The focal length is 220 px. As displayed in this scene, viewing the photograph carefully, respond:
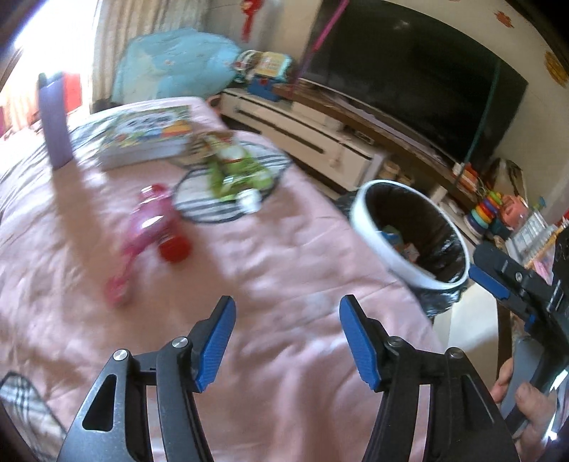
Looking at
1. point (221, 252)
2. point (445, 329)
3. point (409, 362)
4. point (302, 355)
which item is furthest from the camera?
point (445, 329)

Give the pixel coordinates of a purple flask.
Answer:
(53, 121)

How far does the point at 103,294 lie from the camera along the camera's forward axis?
0.138m

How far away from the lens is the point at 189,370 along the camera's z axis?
6.4 cm

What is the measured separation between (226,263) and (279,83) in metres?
1.342

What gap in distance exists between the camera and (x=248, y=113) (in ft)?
4.084

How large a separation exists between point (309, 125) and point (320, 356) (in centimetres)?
115.1

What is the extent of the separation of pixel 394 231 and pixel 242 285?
30.7 centimetres

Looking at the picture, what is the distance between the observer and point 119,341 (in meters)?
0.120

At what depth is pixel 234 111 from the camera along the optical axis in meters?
1.294

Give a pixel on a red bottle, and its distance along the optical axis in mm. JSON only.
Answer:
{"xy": [160, 220], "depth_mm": 160}

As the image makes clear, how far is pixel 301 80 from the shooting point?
44.23 inches

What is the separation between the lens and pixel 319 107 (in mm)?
976

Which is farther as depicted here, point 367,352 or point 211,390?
point 211,390

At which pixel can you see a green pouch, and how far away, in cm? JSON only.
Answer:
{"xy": [235, 174], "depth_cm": 24.9}

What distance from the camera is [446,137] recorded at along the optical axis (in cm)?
80.2

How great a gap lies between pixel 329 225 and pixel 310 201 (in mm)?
42

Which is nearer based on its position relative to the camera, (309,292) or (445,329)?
(309,292)

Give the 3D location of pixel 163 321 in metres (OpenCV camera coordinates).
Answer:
(-0.097, 0.060, 0.144)

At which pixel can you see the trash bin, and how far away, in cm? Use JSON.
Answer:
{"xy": [373, 231], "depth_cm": 23.5}

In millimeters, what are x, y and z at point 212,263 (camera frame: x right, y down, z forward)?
(-67, 18, 189)

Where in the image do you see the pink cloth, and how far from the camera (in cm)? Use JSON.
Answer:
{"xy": [249, 270], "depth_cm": 19.3}
